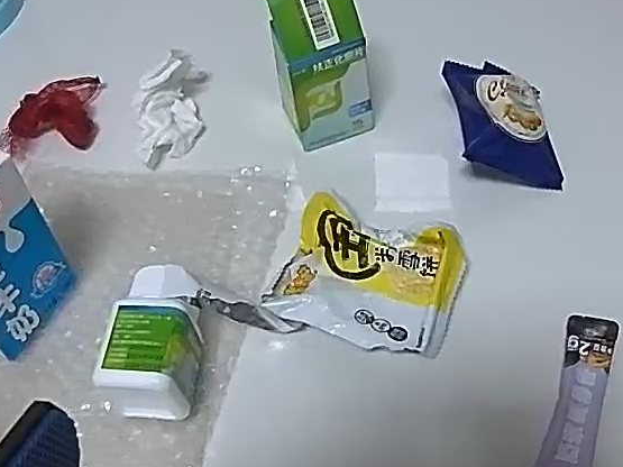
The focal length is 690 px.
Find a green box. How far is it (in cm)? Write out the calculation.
Position in the image: (324, 57)
Endpoints: (275, 64), (366, 44)
Apparent size = sqrt((366 - 275)^2 + (64 - 44)^2) = 93 px
True size ≈ 5.3 cm
Distance from the camera = focal length * true size / apparent size = 690 * 5.3 / 93 = 39.3 cm
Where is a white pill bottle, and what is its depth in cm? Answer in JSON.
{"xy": [150, 346], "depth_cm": 30.0}
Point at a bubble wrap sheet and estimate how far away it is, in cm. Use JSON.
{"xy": [167, 209], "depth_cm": 40.9}
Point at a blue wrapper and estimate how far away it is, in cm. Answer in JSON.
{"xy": [504, 125], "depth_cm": 38.5}
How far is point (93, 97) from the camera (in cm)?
48.5
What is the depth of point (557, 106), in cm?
44.8
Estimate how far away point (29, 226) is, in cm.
32.2
